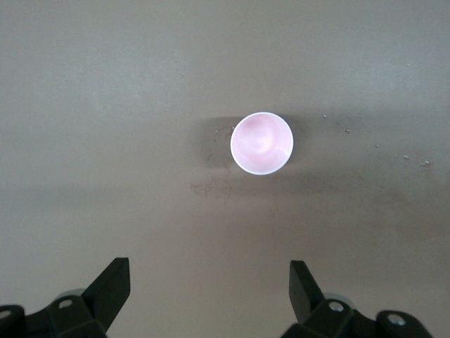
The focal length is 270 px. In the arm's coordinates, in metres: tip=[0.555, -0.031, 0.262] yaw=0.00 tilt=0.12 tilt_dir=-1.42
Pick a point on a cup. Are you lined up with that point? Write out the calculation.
Cup: pixel (261, 143)
Spot straight below the gripper: (217, 175)
Offset right in the picture ≈ 0.065 m
Offset up in the picture ≈ 0.053 m
Picture right, in the arm's axes = (cos(yaw), sin(yaw)) = (cos(0.00), sin(0.00)) = (1.000, 0.000)
Picture up, in the arm's axes = (-sin(yaw), cos(yaw)) = (0.000, 1.000)
Move = offset right · picture right + offset up · picture up = 0.065 · (1.000, 0.000) + 0.053 · (0.000, 1.000) = (0.065, 0.053) m
Goal = tip + move = (0.555, -0.031) + (0.065, 0.053) = (0.620, 0.022) m
Distance to move = √(0.065² + 0.053²) = 0.084 m
Lined up (within 0.02 m)? 0.084 ≥ 0.02, so no
